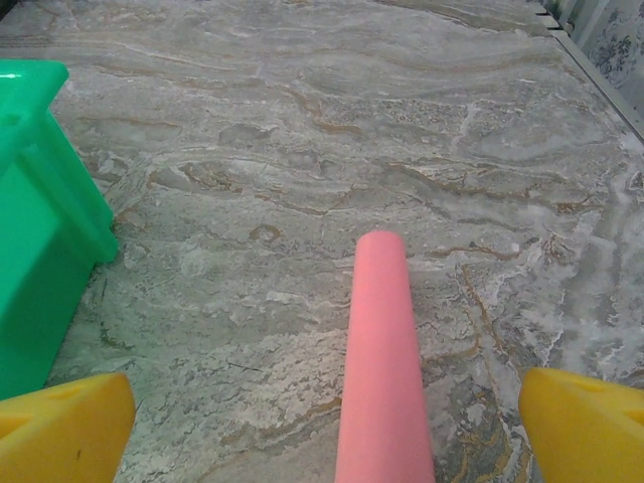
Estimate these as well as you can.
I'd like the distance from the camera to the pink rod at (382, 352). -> 13.3 centimeters
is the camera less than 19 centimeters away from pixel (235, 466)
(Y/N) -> Y
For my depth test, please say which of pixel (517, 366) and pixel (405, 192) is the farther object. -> pixel (405, 192)
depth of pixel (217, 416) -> 14.5 centimeters
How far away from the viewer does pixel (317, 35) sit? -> 31.4 centimeters
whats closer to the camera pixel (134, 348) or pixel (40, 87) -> pixel (40, 87)
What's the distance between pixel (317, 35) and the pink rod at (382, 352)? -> 27.3 centimeters
